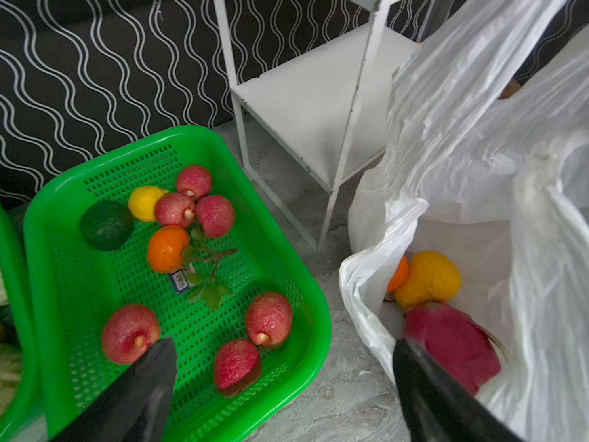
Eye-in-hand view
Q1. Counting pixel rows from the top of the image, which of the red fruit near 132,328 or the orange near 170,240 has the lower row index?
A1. The orange

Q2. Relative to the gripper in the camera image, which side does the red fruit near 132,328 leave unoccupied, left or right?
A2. Right

